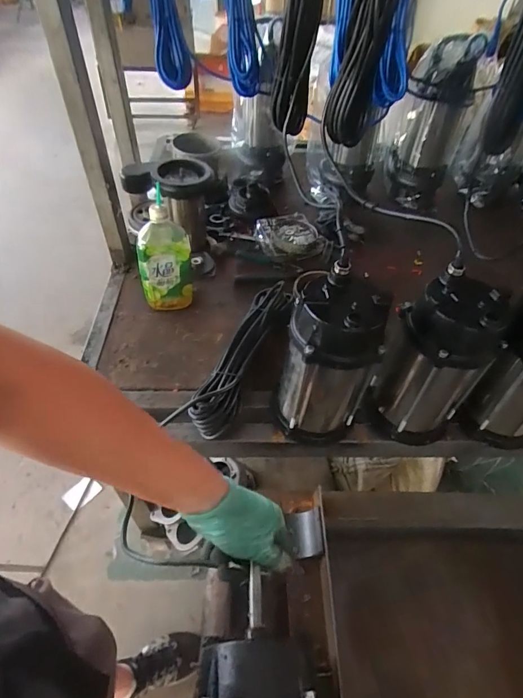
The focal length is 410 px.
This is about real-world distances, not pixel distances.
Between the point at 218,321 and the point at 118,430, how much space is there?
490 millimetres

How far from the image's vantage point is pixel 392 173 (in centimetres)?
118.1

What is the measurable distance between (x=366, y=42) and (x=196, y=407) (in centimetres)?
61.9

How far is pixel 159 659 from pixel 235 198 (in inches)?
48.21

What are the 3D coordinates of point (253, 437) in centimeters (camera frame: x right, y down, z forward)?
(-1.2, 14.4, 67.1)

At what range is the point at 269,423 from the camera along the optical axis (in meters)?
0.684

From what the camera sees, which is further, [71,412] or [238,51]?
[238,51]

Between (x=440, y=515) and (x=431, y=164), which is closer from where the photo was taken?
(x=440, y=515)

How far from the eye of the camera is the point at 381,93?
0.877 metres

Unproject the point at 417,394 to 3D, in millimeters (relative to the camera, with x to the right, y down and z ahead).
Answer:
(231, 67, 606)

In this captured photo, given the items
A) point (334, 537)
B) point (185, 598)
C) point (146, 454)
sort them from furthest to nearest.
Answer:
point (185, 598), point (334, 537), point (146, 454)

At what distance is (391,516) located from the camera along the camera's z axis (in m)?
0.603

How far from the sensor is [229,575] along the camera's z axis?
0.439 m

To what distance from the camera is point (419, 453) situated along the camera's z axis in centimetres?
69.8

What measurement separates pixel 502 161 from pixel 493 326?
33.38 inches

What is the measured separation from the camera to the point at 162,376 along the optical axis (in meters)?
0.744

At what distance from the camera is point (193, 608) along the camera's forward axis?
4.051ft

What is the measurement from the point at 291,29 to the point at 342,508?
0.708 meters

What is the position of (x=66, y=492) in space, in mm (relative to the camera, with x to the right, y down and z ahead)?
(-653, 481, 1379)

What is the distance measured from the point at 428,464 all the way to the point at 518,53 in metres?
1.137

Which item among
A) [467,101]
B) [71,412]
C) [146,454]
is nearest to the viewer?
[71,412]

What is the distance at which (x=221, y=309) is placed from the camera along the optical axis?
2.923 feet
